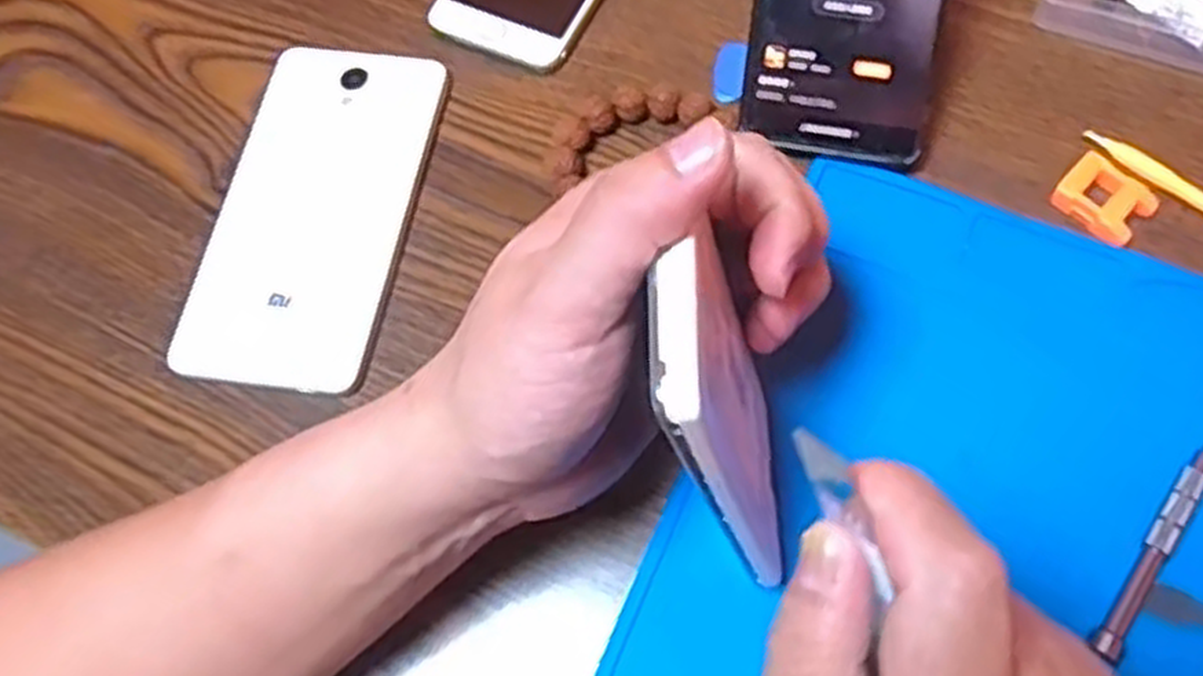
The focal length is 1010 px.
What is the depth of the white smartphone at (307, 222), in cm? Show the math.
Edges: (362, 52), (257, 387)
Actual size across the view ~ 14.3 cm
Size in pixels = sqrt((362 - 257)**2 + (387 - 52)**2) = 351 px
Depth = focal length * actual size / size in pixels = 1010 * 14.3 / 351 = 41.1 cm
